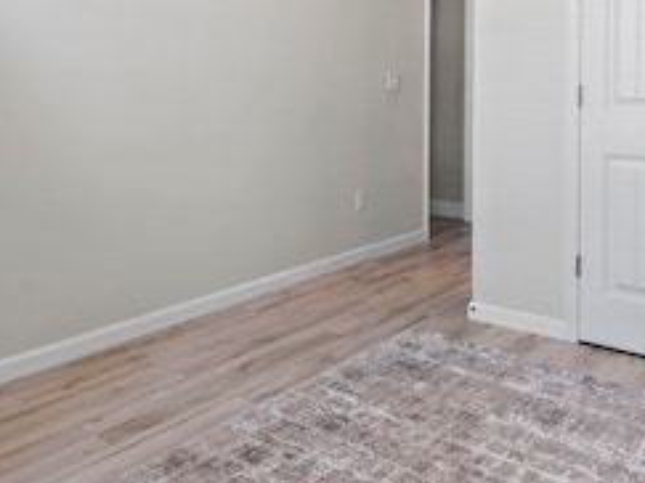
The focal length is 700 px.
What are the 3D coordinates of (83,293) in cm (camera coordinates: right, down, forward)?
(-95, 18, 287)

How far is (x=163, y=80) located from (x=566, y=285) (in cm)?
194

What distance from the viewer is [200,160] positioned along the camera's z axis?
3232 millimetres

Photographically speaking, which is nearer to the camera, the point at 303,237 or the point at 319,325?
the point at 319,325

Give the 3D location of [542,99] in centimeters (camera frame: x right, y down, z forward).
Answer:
(95, -62, 292)

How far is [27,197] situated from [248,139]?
3.76 ft

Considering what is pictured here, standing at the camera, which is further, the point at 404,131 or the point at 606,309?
the point at 404,131

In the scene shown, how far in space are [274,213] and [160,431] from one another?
5.14 feet

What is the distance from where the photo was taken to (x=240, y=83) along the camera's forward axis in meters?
3.34

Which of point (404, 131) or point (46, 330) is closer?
point (46, 330)

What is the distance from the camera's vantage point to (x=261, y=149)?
139 inches

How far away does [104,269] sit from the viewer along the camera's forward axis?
293cm

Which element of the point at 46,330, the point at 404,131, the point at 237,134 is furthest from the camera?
the point at 404,131

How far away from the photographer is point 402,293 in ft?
12.1

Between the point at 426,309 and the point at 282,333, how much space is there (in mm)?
737

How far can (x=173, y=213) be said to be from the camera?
3163mm

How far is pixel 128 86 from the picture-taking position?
2866 mm

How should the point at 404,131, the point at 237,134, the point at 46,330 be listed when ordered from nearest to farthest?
the point at 46,330
the point at 237,134
the point at 404,131

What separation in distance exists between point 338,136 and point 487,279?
1249 millimetres

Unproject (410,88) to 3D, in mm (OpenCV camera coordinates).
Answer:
(573, -1023, 4455)

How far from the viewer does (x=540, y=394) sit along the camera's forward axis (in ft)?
8.30

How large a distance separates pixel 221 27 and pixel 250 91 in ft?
1.17

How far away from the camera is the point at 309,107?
12.3 ft
